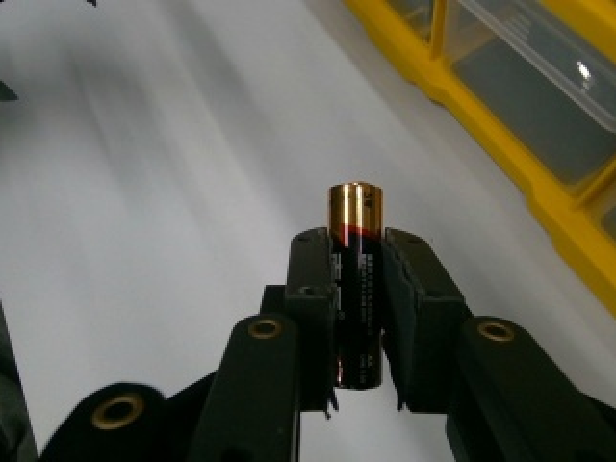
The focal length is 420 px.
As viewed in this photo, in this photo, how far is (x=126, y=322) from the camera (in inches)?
10.14

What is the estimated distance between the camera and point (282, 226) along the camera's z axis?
260 millimetres

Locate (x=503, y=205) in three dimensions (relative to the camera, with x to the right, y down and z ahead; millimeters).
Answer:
(112, -15, 238)

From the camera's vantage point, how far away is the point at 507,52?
191 mm

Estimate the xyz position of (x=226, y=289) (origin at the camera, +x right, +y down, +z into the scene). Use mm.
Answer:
(-49, 35, 252)

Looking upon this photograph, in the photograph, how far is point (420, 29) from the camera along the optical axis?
252 millimetres

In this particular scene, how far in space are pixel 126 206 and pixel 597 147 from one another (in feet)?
0.895

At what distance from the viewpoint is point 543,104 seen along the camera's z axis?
0.620ft

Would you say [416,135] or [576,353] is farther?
[416,135]

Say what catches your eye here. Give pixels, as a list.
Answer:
- battery (355, 289)

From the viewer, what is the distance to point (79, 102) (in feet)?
1.085

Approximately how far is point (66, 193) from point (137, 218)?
2.55 inches

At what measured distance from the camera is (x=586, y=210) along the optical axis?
20.1 cm

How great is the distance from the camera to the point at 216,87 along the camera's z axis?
310 millimetres

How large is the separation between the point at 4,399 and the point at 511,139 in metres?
0.390

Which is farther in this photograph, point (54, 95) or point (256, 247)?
point (54, 95)

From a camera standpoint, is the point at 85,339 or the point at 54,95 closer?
the point at 85,339

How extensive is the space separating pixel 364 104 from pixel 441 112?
0.050m
